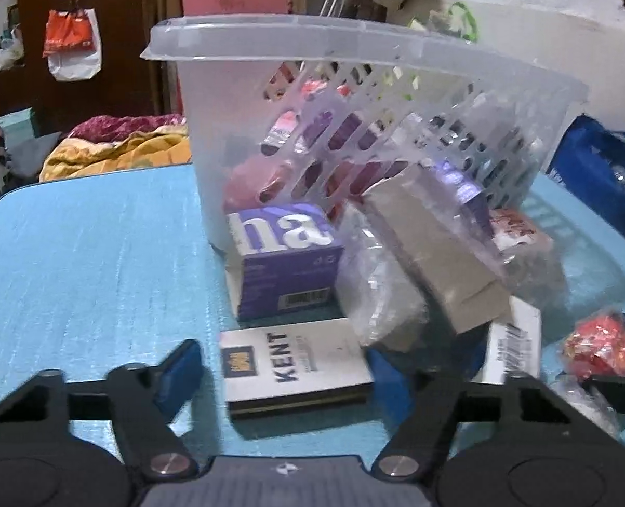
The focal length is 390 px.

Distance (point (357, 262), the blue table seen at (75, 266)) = 16.3 centimeters
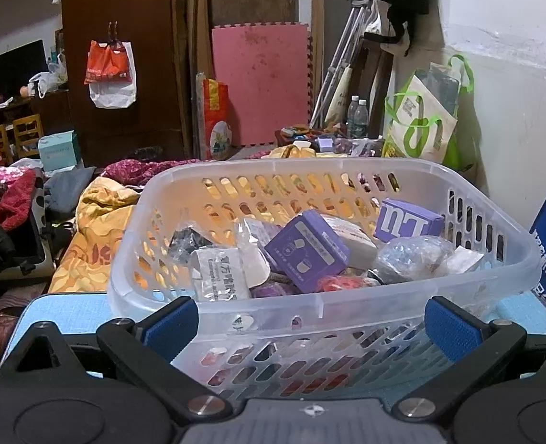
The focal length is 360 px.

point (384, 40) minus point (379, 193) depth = 84.9 centimeters
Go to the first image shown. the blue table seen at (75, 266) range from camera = 20.0 centimeters
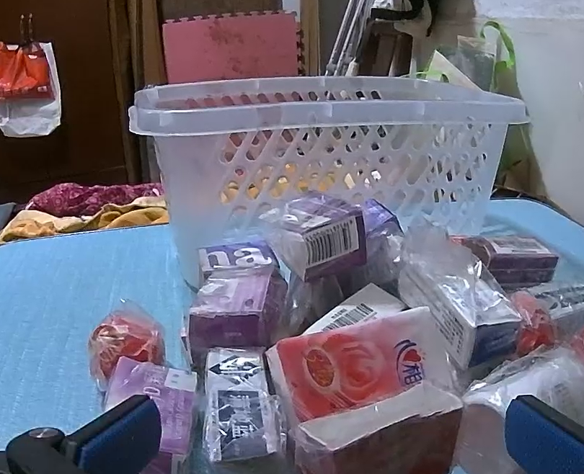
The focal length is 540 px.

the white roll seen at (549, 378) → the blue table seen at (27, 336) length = 30.4 centimeters
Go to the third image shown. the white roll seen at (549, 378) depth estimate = 20.0 centimeters
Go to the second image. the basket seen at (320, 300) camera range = 16.7 centimeters
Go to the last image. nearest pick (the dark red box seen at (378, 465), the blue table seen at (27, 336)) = The dark red box
